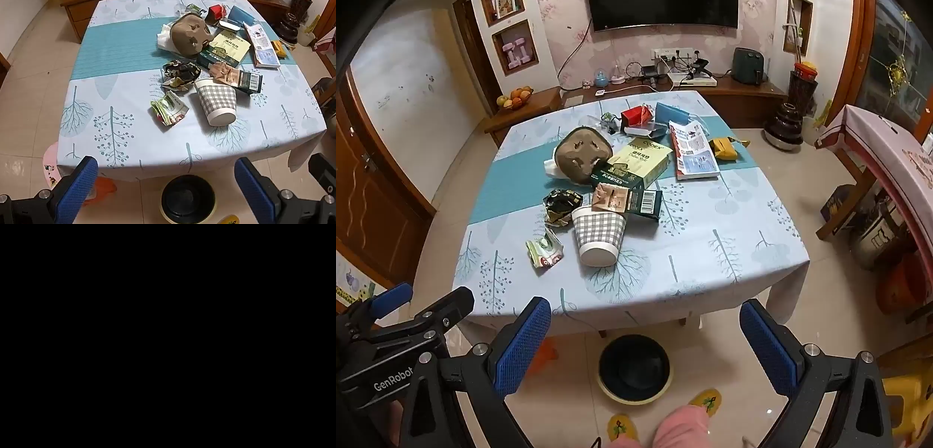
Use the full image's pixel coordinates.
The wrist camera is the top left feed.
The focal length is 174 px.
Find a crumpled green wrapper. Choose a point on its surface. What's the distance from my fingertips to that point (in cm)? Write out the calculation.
Where the fingertips would meet: pixel (166, 152), depth ≈ 13.1 cm
Crumpled green wrapper: pixel (169, 110), depth ≈ 33.9 cm
Ahead = object depth − fingertip depth = 33.9 − 13.1 = 20.8 cm
Right of the fingertips ≈ 0.5 cm
Down from the fingertips ≈ -2.7 cm
Straight-line distance = √(ahead² + right² + down²) = √(20.8² + 0.5² + (-2.7)²) = 21.0 cm
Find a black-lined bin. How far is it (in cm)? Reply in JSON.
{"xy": [188, 200], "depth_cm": 81.3}
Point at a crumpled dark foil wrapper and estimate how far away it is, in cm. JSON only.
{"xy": [181, 75], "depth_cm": 32.5}
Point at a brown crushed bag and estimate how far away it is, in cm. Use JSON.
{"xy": [190, 34], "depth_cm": 34.8}
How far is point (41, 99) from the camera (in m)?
1.125
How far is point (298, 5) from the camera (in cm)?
133.6
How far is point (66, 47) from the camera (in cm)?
141.3
